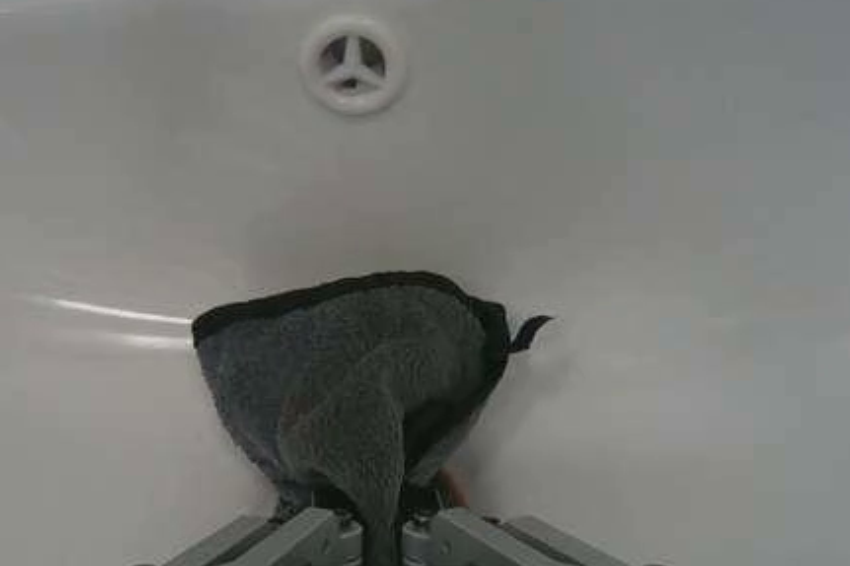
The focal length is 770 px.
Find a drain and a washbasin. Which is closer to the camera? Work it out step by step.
Drain: at (354, 71), depth ~ 20.4 cm
Washbasin: at (24, 129), depth ~ 22.9 cm
Compare the depths: 20.4 < 22.9
Closer to the camera: drain
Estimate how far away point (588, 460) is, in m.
0.231
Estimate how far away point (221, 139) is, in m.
0.224
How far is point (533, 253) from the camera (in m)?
0.232
